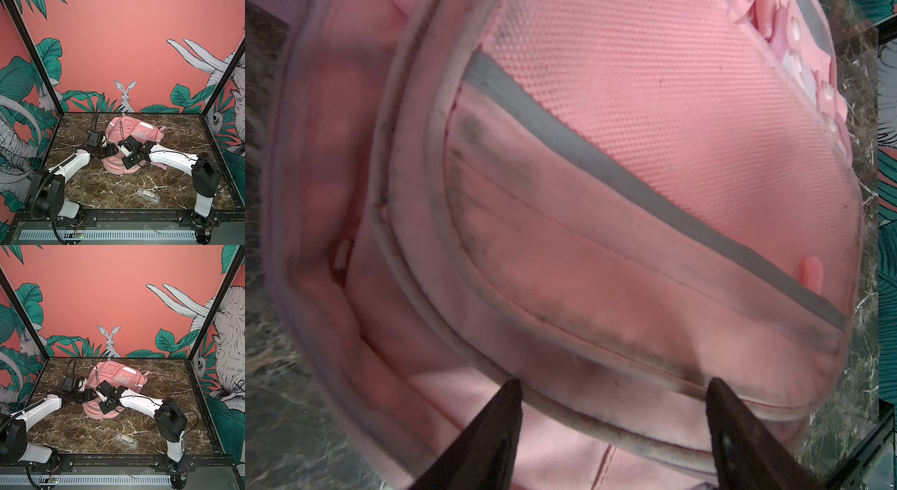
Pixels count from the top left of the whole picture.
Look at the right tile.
### what is distance of the student bag @ [652, 148] to the camera
10.4 centimeters.

### quick one: wrist camera frame, up or down for the fingers to point at the student bag @ [652, 148]
Up.

### How far must the arm move sideways so the gripper is aligned with the student bag @ [652, 148]?
1.7 centimeters right.

